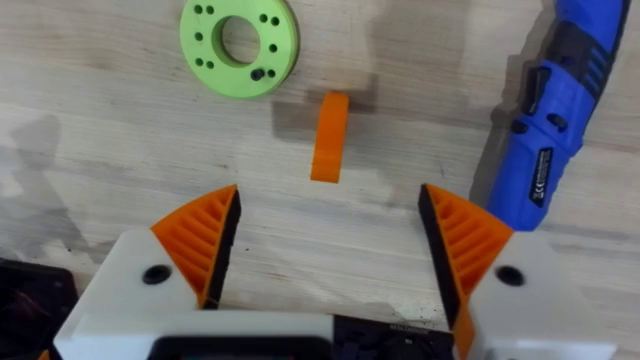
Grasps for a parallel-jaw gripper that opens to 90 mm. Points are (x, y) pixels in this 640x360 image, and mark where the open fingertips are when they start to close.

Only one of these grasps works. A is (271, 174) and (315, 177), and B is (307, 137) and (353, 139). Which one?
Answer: B

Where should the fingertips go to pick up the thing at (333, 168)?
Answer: [[302, 135], [359, 140]]

